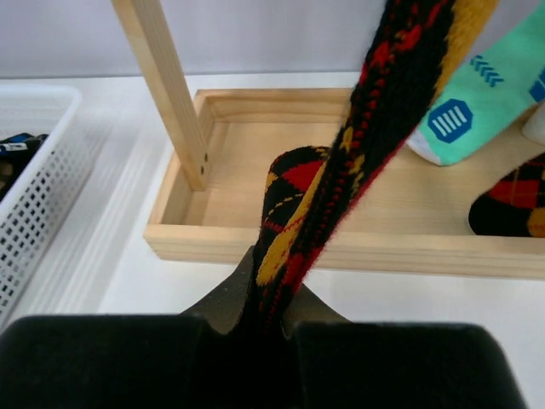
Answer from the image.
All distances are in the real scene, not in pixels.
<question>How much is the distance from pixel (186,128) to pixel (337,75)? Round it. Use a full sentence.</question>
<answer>The vector from pixel (186,128) to pixel (337,75) has a length of 31 centimetres.</answer>
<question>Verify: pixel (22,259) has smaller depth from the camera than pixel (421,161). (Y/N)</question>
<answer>Y</answer>
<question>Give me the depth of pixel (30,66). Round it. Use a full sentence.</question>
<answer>Along the camera's viewing axis, pixel (30,66) is 63 centimetres out.</answer>
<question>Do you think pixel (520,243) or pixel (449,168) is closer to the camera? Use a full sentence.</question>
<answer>Of pixel (520,243) and pixel (449,168), the one in front from the camera's view is pixel (520,243).</answer>
